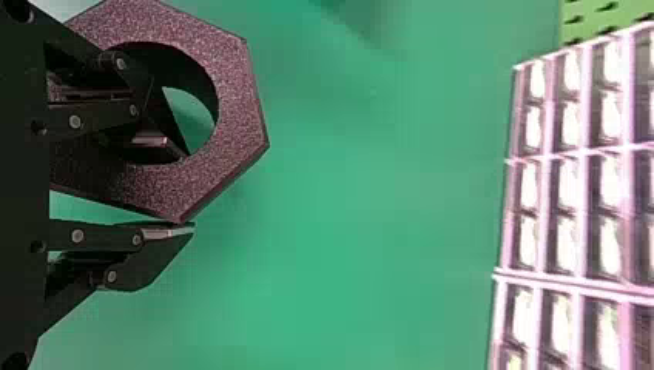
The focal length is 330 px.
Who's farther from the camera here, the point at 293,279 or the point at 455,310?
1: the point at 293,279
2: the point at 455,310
2
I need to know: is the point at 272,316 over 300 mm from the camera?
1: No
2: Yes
1
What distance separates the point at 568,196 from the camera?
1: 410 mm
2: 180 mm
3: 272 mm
1
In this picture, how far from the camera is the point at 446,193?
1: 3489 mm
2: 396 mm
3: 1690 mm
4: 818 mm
2
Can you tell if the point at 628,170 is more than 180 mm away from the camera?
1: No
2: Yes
2
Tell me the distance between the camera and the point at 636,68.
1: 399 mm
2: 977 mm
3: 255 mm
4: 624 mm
1
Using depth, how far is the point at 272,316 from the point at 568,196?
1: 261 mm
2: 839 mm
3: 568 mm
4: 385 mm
4
